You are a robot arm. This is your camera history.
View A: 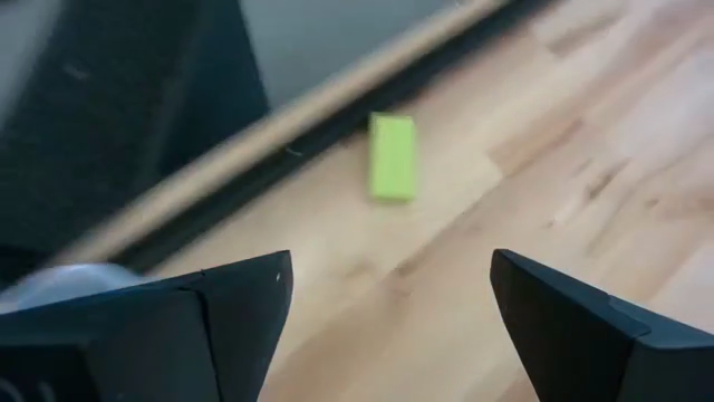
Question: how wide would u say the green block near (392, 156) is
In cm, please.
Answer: About 3.4 centimetres.

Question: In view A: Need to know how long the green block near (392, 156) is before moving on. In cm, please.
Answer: 6.8 centimetres or so.

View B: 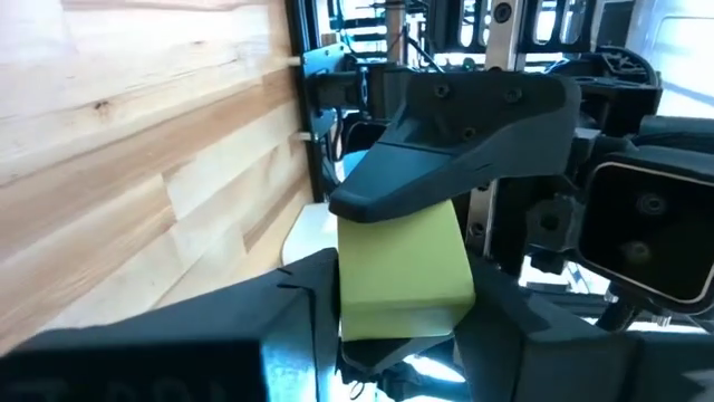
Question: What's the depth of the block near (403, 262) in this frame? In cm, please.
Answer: The block near (403, 262) sits about 8.9 centimetres away.

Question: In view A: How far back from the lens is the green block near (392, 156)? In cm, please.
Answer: About 26.3 centimetres.

